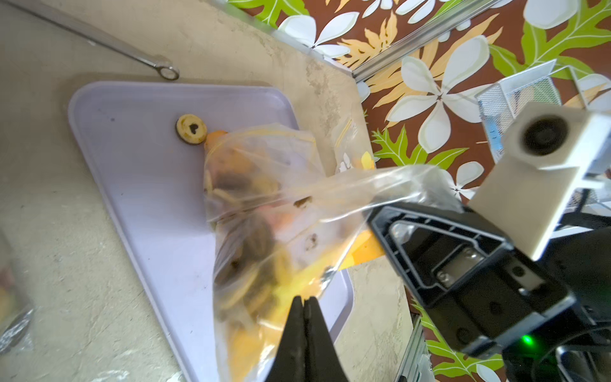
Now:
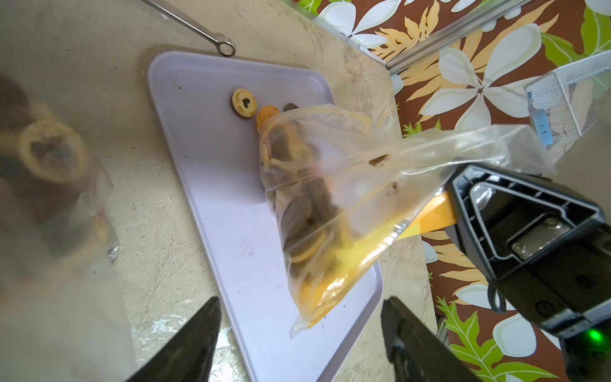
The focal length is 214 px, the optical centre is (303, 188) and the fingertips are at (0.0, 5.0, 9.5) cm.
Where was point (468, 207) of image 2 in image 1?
[390, 243]
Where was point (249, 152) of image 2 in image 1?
[197, 180]
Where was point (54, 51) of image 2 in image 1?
out of view
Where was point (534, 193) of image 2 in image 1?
[448, 228]
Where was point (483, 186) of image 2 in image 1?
[401, 223]
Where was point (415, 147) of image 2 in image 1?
[339, 188]
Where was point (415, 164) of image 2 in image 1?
[340, 203]
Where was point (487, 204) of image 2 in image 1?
[411, 237]
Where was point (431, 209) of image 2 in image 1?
[360, 244]
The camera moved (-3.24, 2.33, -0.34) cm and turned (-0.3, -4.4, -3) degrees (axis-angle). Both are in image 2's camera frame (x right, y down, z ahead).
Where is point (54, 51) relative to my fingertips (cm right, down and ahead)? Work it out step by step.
In image 1: out of view, so can't triangulate
Estimated depth ≈ 15.0 cm
Right of the camera ≈ -17.5 cm
Down from the camera ≈ -9.1 cm
Offset = (right, down, depth) - fingertips = (-17.5, -9.1, 15.0) - (0.0, 5.0, 9.5) = (-17.5, -14.1, 5.5) cm
Is that point where the fingertips would close? no
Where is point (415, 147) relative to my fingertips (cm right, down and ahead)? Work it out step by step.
In image 1: (339, 188)
Lens distortion: small
Corrected for the turn = (339, 188) rotated by (0.3, 4.4, 3) degrees = (356, 189)
Shift in x = 356 - 415 = -59 px
Pixels from centre = 356 - 303 = 53 px
Depth = (focal length × move right - pixels from centre × move ahead) / shift = (214 × (-3.24) - 53 × (-0.34)) / (-59) = (-693.36 - (-18.02)) / (-59) = -675.34 / (-59) = 11.4 cm
Right of the camera ≈ 6.0 cm
Down from the camera ≈ -2.0 cm
Offset = (right, down, depth) - fingertips = (6.0, -2.0, 11.4) - (0.0, 5.0, 9.5) = (6.0, -7.0, 1.9) cm
Is that point where the fingertips would close? no
